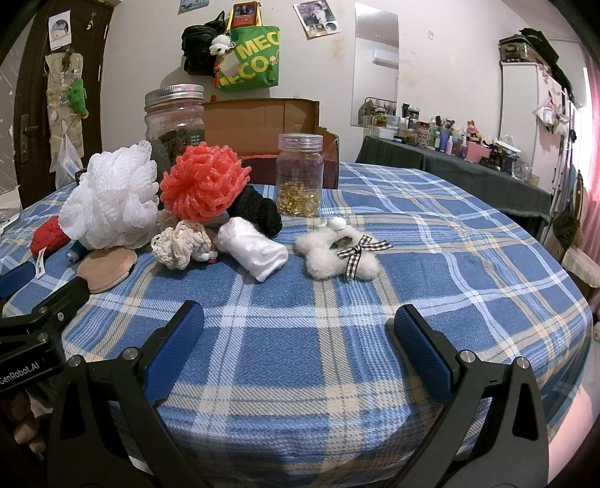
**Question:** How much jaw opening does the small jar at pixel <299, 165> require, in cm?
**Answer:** 4.2cm

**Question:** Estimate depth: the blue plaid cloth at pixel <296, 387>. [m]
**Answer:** 0.075m

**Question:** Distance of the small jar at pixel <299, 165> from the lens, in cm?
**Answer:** 19.0cm

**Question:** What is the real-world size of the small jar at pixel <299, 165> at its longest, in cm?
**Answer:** 7.4cm

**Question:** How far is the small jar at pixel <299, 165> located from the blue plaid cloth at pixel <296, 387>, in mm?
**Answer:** 165mm

